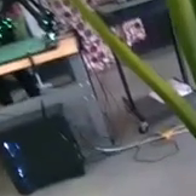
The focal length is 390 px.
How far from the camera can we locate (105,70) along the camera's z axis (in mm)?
3498

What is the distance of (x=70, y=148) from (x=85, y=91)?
1.328 ft

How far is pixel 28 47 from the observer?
2.86m

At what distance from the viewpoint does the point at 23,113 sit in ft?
9.19

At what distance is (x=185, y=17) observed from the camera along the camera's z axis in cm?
8.9

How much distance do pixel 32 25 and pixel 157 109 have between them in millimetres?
1102

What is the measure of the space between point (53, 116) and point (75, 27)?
0.78 m

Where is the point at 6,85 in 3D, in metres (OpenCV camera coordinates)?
(-0.576, -0.075, 2.864)

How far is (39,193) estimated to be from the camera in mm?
2764

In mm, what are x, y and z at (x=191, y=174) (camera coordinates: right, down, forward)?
(566, 465, 2332)

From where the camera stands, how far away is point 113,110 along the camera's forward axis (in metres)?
3.37

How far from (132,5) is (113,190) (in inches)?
52.96

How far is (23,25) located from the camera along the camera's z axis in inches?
123.64

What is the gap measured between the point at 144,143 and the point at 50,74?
2.645 ft

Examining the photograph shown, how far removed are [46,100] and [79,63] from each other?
33.1 cm

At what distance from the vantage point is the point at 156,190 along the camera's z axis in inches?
90.63

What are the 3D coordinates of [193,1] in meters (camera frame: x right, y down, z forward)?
(0.021, -0.022, 0.089)

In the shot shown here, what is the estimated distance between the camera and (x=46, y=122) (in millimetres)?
2666
